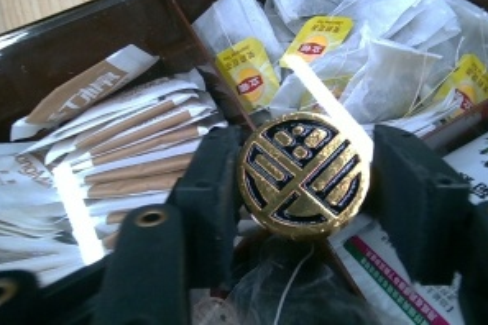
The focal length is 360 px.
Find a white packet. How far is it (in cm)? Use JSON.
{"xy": [383, 89], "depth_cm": 14.2}
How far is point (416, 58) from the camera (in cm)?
14.5
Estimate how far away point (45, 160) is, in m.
0.143
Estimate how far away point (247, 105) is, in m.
0.152
